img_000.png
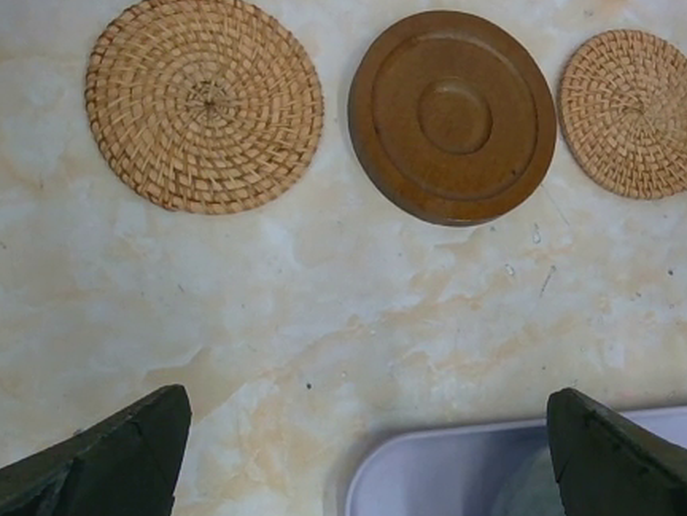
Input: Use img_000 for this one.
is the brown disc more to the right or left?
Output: Right.
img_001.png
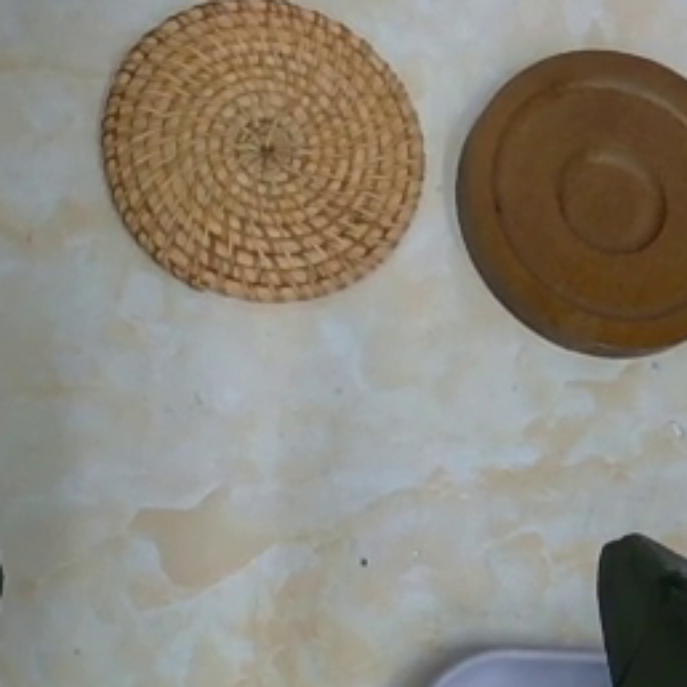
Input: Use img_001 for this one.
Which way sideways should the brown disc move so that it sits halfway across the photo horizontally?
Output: Left.
